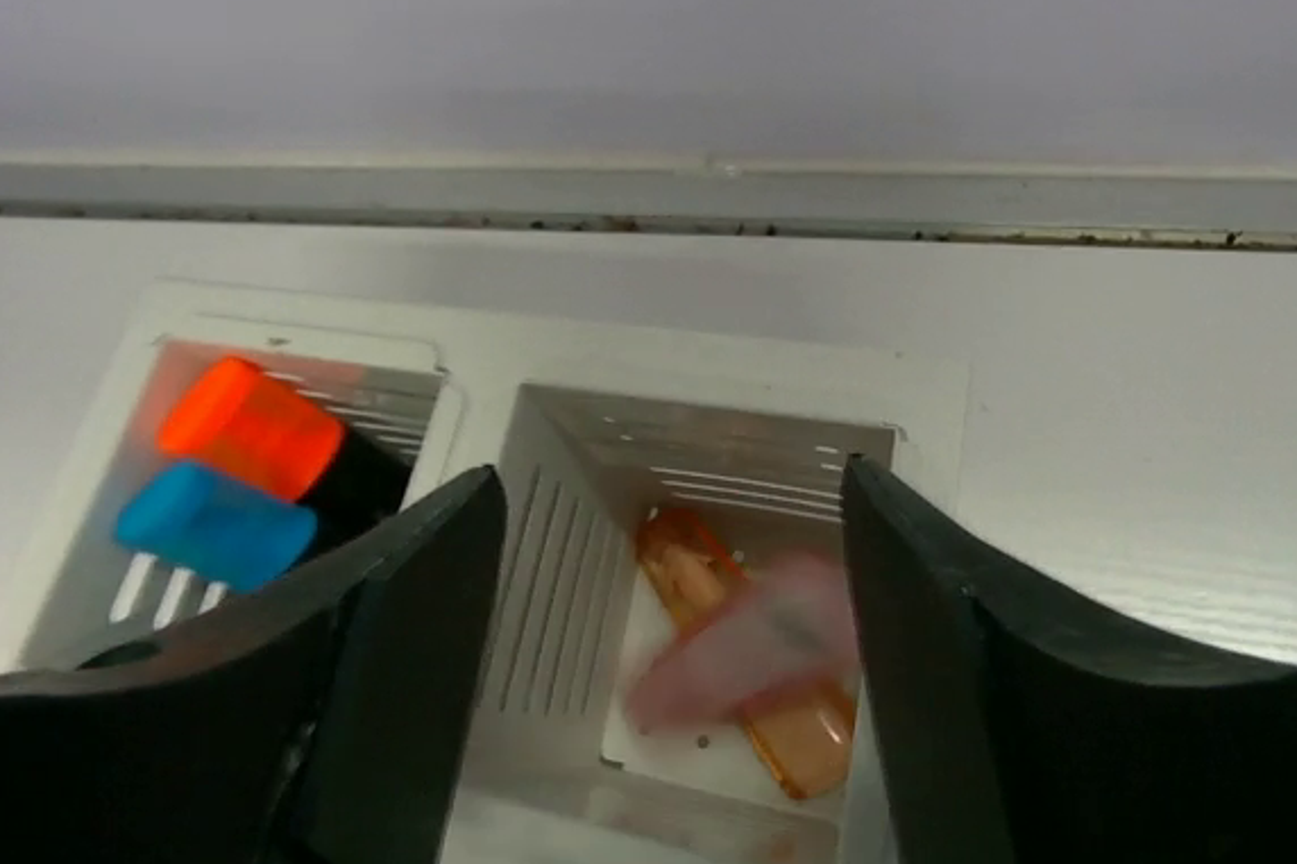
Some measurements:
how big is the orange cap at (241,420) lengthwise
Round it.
3 centimetres
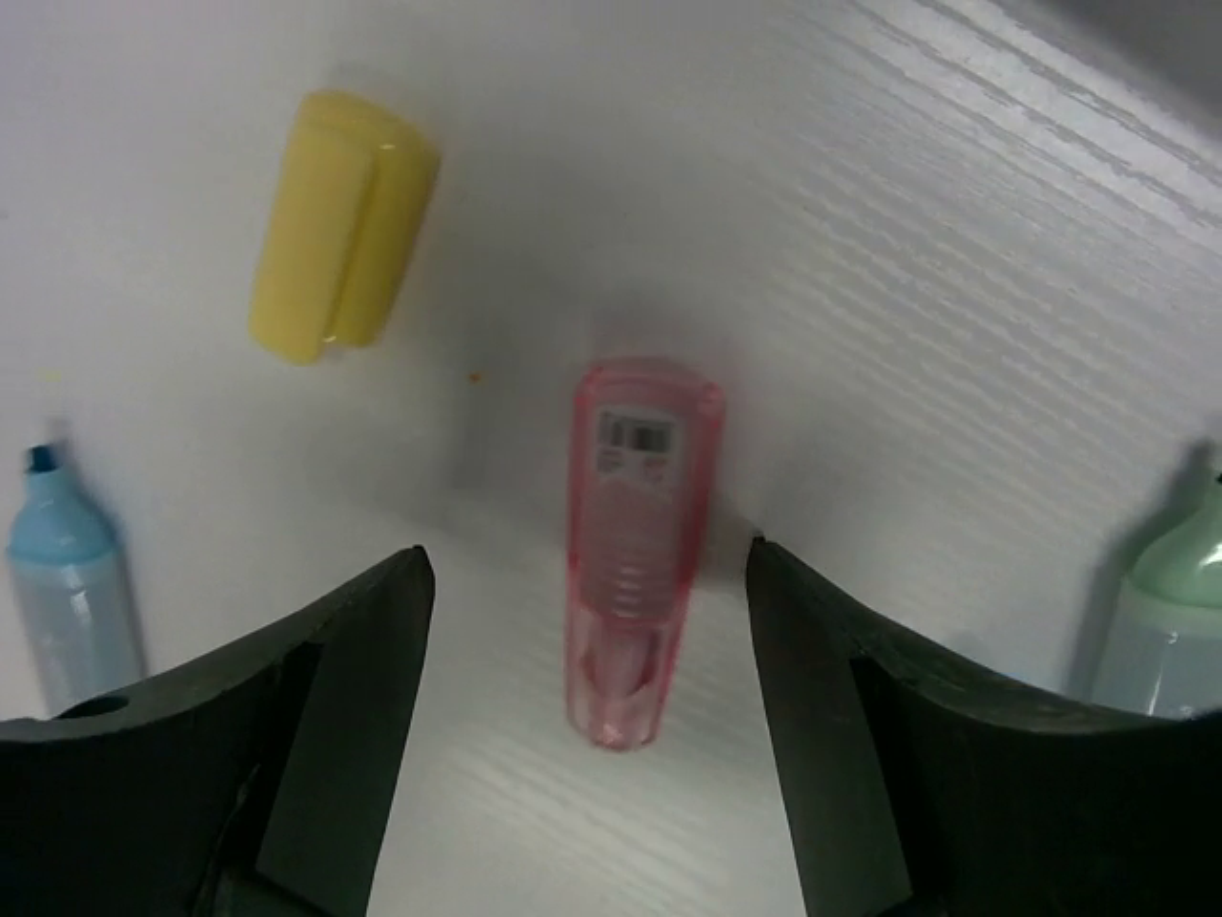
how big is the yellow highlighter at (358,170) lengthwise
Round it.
5 centimetres
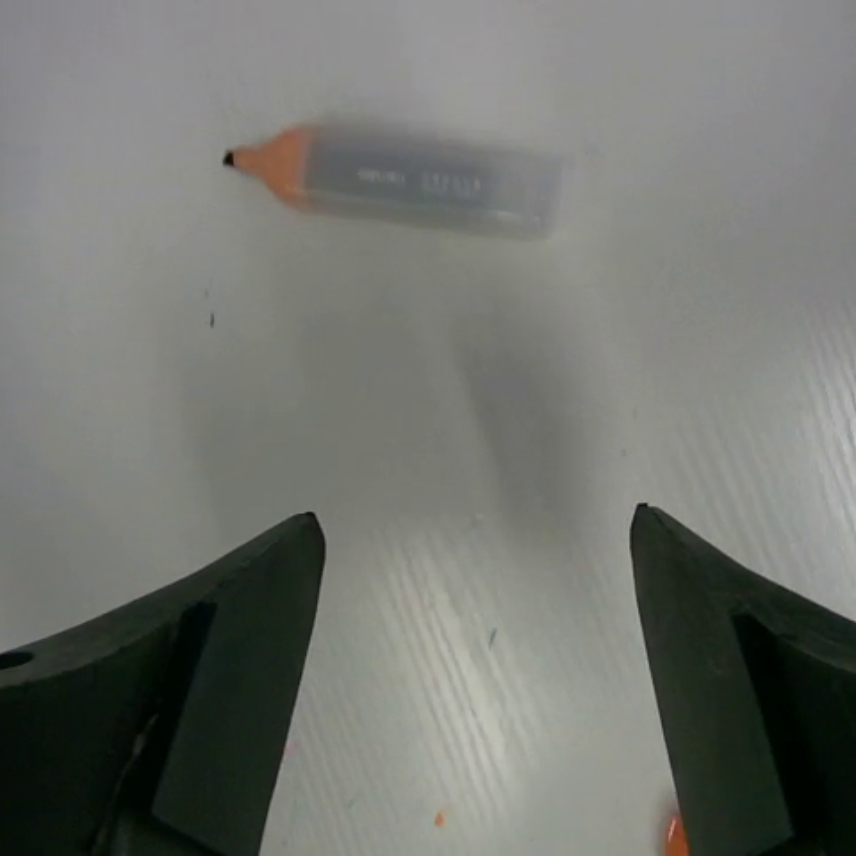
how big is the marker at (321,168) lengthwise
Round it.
11 centimetres
